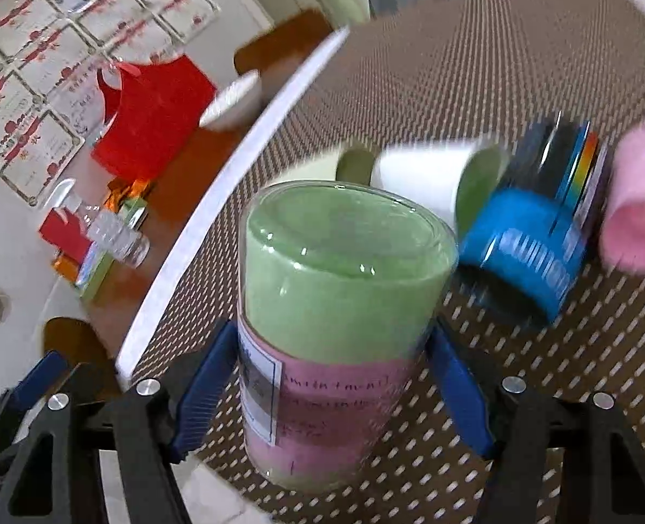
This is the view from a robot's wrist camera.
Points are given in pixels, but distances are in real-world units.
The distance from pixel (x=430, y=300) to pixel (x=496, y=428) is 0.039 m.
Pixel (x=222, y=360) has a depth from the camera of 0.099 m.
Pixel (x=222, y=360) and pixel (x=94, y=9) are 1.323 m apart.
Seen from the camera, pixel (x=430, y=300) lies at a depth of 0.087 m.
Of pixel (x=94, y=9) and pixel (x=411, y=26), the more distant from the viewpoint is pixel (x=94, y=9).
Between pixel (x=490, y=282) and pixel (x=496, y=428), the one that lies farther from the camera is pixel (x=490, y=282).
Pixel (x=475, y=75) lies at a distance from pixel (x=411, y=26) of about 0.274 m.
